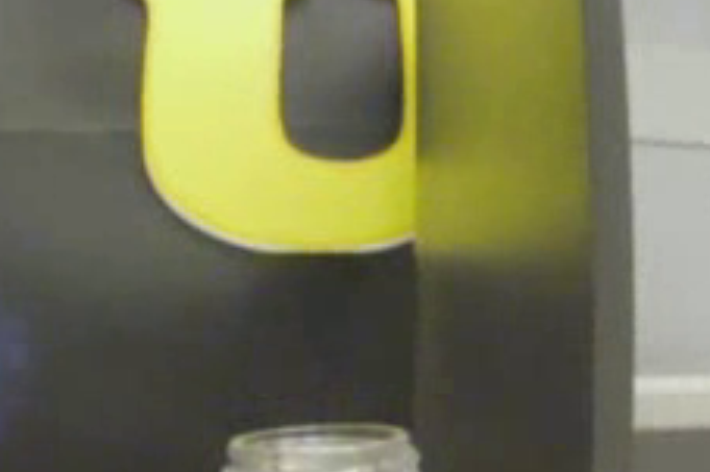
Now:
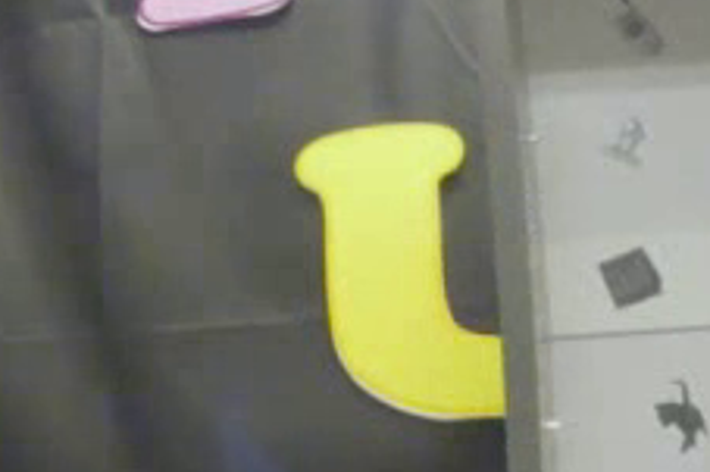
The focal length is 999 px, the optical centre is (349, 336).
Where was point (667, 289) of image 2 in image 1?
hidden
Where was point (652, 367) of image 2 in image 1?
hidden
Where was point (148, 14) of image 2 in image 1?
out of view
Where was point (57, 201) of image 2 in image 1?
out of view
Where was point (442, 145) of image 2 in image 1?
out of view
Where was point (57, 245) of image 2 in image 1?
out of view
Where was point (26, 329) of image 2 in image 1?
out of view
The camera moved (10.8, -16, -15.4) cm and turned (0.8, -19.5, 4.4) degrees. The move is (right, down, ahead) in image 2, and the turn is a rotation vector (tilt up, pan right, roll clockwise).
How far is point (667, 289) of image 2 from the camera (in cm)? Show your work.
In image 1: hidden, so can't triangulate
Estimated depth ≈ 74.5 cm
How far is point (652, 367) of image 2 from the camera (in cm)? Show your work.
In image 1: hidden, so can't triangulate
Estimated depth ≈ 74.6 cm
